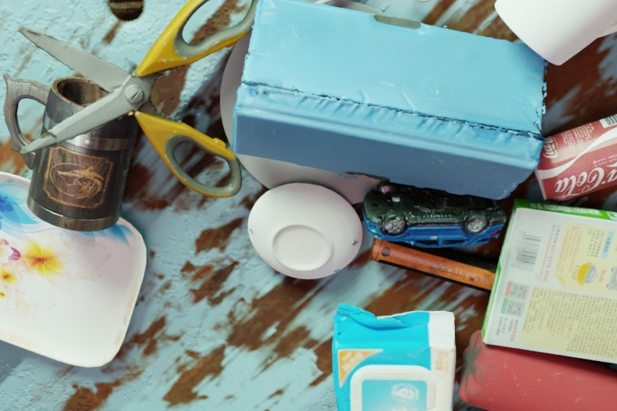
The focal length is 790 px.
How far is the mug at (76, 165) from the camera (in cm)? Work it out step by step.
Opposite edges: (75, 76), (75, 230)
Actual size ≈ 13.0 cm
Apparent size = 230 - 76 = 154 px
Distance from the camera = focal length * actual size / apparent size = 790 * 13.0 / 154 = 66.7 cm
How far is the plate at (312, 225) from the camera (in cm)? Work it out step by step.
Opposite edges: (247, 230), (363, 230)
Actual size ≈ 10.3 cm
Apparent size = 363 - 247 = 116 px
Distance from the camera = focal length * actual size / apparent size = 790 * 10.3 / 116 = 70.1 cm
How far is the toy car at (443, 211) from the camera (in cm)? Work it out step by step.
Opposite edges: (362, 204), (502, 228)
Actual size ≈ 12.0 cm
Apparent size = sqrt((502 - 362)^2 + (228 - 204)^2) = 142 px
Distance from the camera = focal length * actual size / apparent size = 790 * 12.0 / 142 = 66.8 cm
